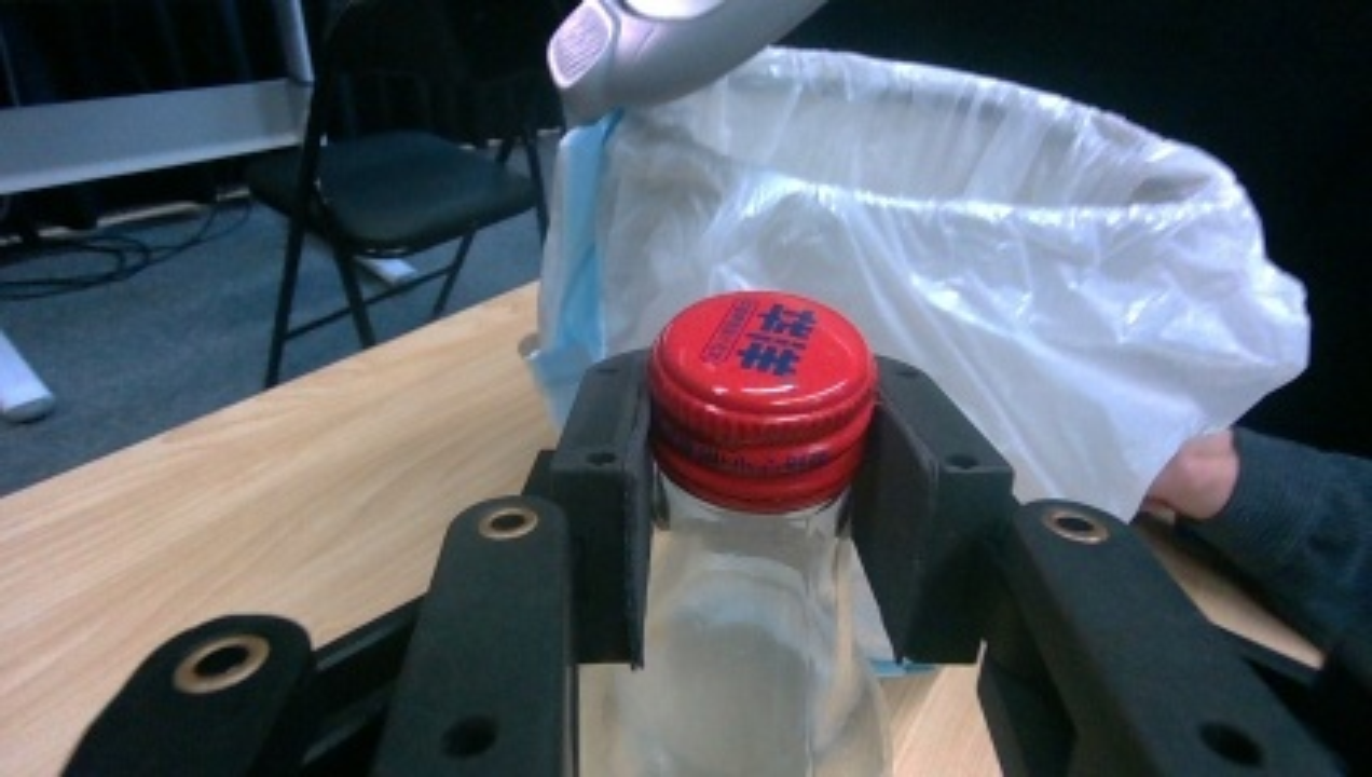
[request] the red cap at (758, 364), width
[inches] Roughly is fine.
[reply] 1
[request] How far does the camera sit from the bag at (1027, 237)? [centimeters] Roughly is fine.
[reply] 18
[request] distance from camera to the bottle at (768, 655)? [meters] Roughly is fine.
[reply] 0.09
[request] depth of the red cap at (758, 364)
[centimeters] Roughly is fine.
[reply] 9
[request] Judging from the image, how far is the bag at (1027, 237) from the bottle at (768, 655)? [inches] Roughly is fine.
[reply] 5
